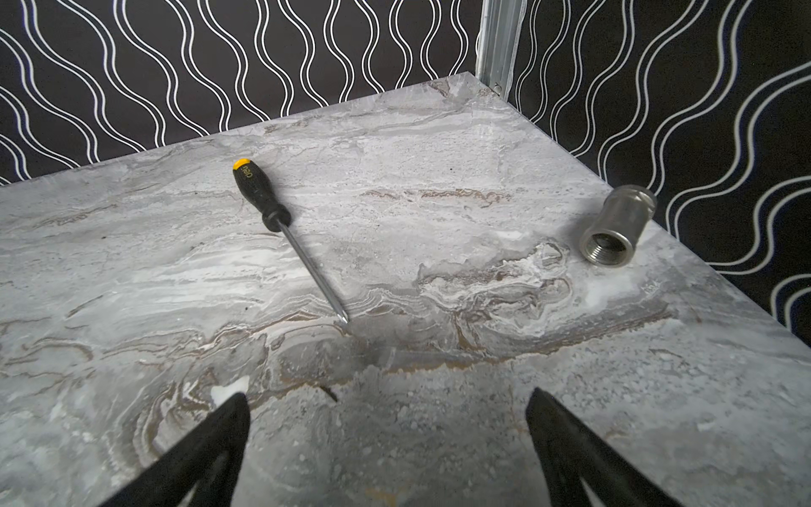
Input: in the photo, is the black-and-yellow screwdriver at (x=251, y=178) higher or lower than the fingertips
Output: higher
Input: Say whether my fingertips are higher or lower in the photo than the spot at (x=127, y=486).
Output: higher
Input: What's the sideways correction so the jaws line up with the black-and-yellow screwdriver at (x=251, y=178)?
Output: 127 mm left
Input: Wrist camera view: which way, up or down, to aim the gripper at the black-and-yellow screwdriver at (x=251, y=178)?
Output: up
